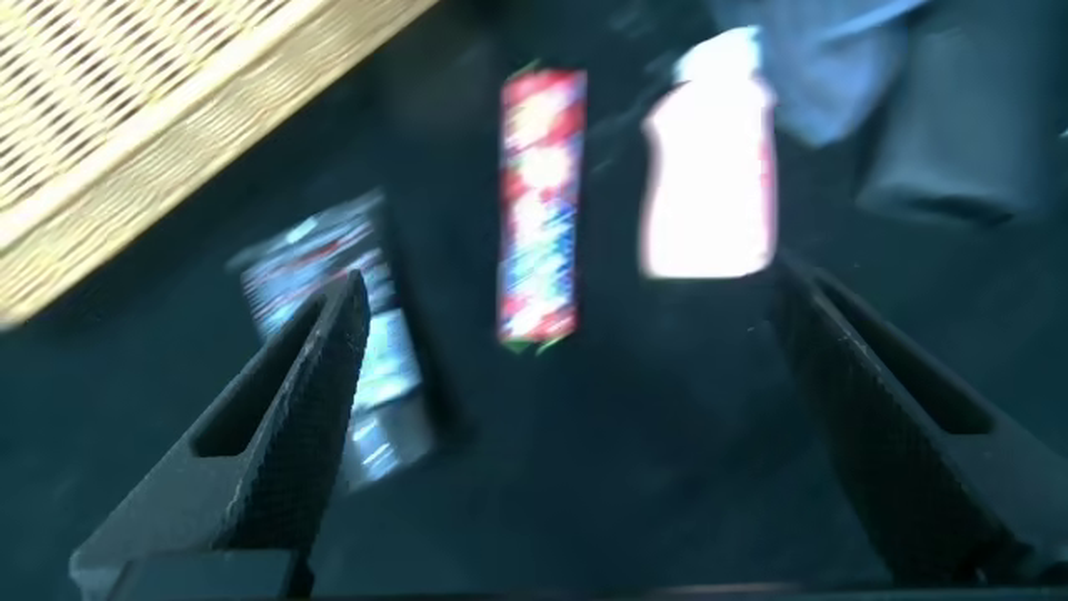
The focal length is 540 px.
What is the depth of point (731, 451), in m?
0.291
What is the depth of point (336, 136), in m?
0.269
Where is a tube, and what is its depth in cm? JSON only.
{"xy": [389, 358], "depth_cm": 24.8}
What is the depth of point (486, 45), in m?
0.271
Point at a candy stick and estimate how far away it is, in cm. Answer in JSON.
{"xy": [543, 204], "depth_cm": 26.0}
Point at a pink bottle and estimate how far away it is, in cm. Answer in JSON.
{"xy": [713, 176], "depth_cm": 25.4}
